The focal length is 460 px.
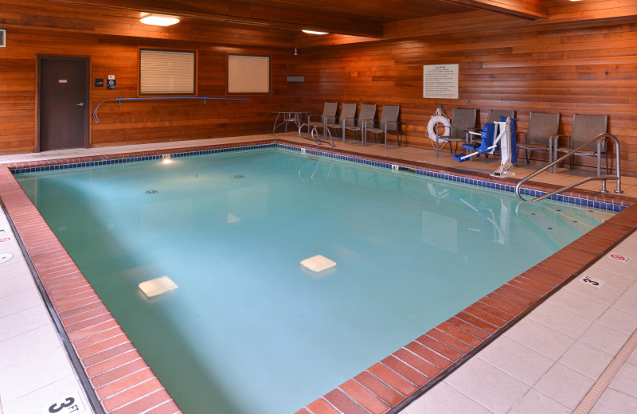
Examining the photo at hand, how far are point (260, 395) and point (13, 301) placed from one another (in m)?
1.48

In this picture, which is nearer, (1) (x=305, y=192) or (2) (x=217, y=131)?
(1) (x=305, y=192)

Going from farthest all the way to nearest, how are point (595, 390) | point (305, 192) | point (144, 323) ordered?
1. point (305, 192)
2. point (144, 323)
3. point (595, 390)

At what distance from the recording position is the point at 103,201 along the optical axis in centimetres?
521

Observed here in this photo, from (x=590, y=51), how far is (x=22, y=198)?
286 inches

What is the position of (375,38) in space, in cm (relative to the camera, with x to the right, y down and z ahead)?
(104, -306, 839)

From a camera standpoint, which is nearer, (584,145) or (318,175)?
(584,145)

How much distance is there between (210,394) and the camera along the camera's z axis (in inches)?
81.7

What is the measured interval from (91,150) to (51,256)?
18.4ft

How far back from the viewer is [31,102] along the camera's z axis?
7691mm

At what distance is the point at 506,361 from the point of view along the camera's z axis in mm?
2010

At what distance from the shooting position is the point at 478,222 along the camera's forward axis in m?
4.64

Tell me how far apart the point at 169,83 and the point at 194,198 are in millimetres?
4679

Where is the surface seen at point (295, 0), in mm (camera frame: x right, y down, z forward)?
(-317, -2791, 6230)

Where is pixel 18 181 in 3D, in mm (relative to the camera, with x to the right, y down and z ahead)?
(-3922, -328, 6035)

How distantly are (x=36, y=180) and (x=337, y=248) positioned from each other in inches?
182

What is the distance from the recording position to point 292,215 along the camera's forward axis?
4828mm

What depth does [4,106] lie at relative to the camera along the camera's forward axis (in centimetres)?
743

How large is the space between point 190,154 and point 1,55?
3208 mm

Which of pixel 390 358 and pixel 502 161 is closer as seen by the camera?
pixel 390 358

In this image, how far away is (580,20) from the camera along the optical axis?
5.84 m

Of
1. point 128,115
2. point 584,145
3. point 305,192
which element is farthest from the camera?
point 128,115

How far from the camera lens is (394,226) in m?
4.48
